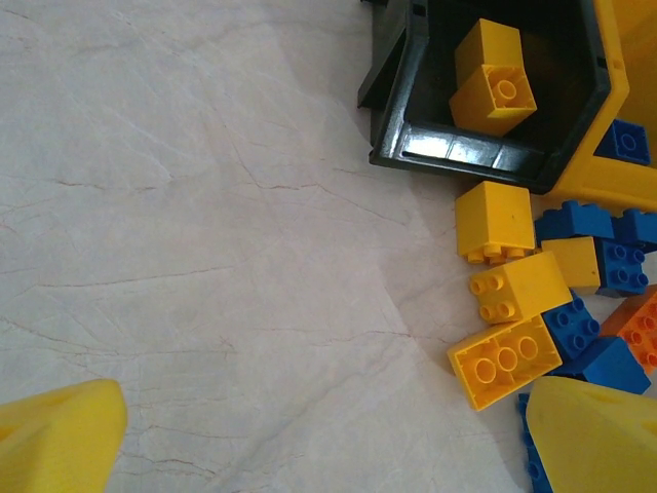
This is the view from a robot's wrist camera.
Query: A tight bounding box around the yellow brick at <494, 213> must grow to also include the blue lego at <608, 364>. Which side edge has to be pushed outward, the left or right one?
Result: Right
Query: Which way in the image would the yellow brick at <494, 213> need to slide to cover the blue lego at <608, 364>, right or left?
Result: Right
Query: In top-left-origin pixel coordinates, would checking whether the y of the blue lego at <608, 364> is below the y of the blue brick at <576, 220> numerically return true?
Result: No
